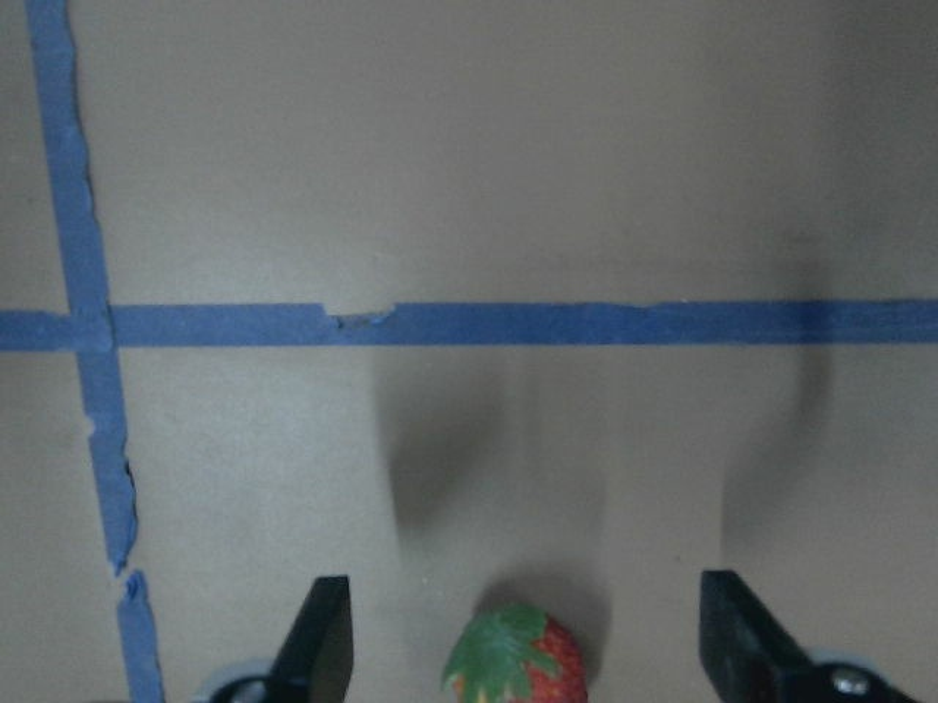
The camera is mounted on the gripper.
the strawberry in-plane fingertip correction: 2 mm to the left, 9 mm down
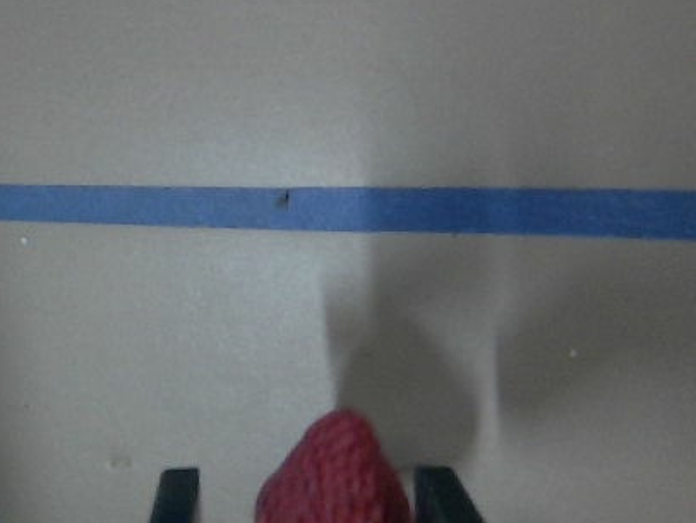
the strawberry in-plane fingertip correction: 5 mm to the right, 4 mm up
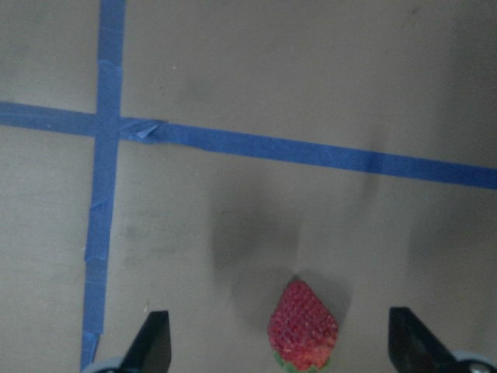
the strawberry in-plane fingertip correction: 11 mm to the right, 3 mm down
